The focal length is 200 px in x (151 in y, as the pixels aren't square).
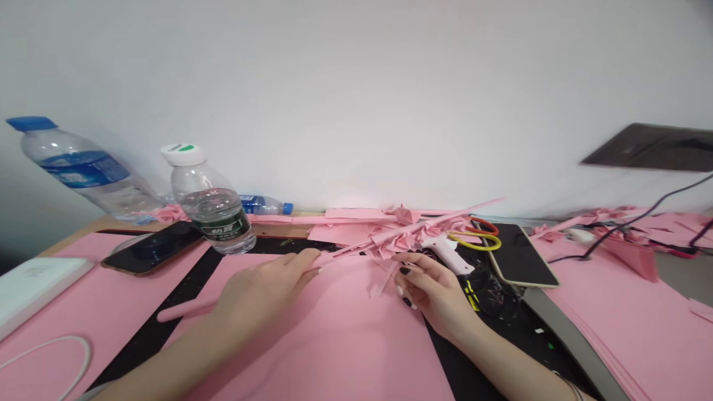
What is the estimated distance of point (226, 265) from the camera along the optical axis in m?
0.30

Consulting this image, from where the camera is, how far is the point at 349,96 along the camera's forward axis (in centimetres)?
126.3

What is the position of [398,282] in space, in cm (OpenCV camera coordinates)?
(5.2, 13.7, 24.8)

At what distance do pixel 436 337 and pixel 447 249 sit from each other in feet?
0.53

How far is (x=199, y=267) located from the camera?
0.945ft

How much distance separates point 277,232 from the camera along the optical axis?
1.225ft

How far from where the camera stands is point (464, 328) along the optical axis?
20.3 cm

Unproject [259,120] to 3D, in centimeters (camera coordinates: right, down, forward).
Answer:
(-74.6, -80.9, 149.7)

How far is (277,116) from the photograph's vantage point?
1.44 m

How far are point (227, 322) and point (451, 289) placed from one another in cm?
22.9

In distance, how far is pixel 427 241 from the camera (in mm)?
356

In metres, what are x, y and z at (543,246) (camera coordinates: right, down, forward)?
(0.356, 0.119, 0.393)

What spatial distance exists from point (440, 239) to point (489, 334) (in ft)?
0.58

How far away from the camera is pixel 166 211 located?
0.30 m

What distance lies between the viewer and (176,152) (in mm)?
182

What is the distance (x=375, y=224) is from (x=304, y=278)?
0.711 ft
